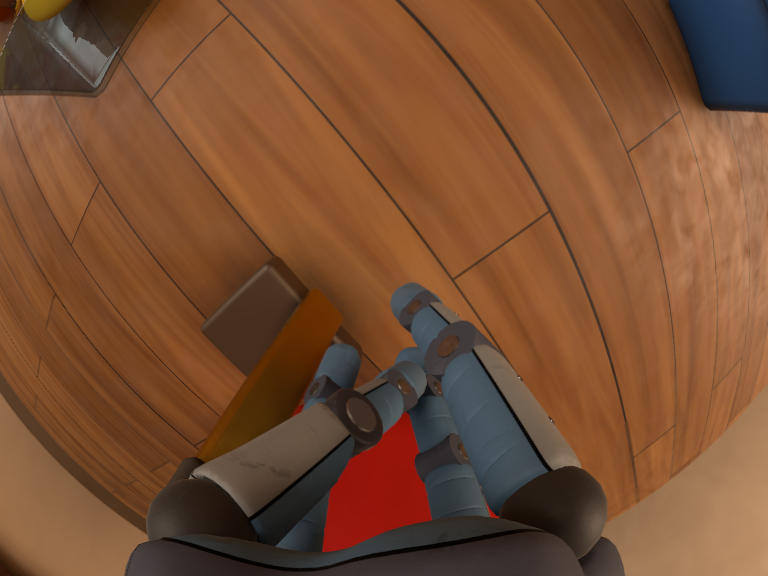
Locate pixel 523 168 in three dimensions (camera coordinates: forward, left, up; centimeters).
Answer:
(19.2, -9.6, 8.2)

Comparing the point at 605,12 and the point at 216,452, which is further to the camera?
the point at 605,12

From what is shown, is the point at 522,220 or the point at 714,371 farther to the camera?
the point at 714,371

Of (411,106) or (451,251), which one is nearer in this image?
(411,106)

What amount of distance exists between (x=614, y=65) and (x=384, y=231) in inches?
9.02

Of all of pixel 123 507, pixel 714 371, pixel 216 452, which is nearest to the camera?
pixel 216 452

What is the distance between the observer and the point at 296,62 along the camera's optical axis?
166mm

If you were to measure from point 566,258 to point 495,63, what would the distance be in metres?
0.152

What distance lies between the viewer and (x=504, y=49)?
6.28 inches

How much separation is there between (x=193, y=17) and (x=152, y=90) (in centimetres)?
6.5

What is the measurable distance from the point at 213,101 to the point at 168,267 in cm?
13.7

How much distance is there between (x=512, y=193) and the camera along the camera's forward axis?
0.199 m

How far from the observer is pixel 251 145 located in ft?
0.614

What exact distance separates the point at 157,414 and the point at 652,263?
0.553 metres

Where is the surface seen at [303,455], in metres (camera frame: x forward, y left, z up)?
(0.055, 0.016, -0.033)

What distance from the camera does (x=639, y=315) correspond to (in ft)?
0.777

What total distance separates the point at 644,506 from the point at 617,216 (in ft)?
6.977

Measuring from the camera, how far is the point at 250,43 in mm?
158

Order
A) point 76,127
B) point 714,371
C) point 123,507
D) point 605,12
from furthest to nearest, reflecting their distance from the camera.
point 123,507, point 714,371, point 76,127, point 605,12

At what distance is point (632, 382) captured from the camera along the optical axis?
270mm

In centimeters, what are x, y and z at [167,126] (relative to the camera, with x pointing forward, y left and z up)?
(17.7, 16.3, 12.1)

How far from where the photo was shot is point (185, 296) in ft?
0.757

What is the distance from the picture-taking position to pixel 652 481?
0.387 m
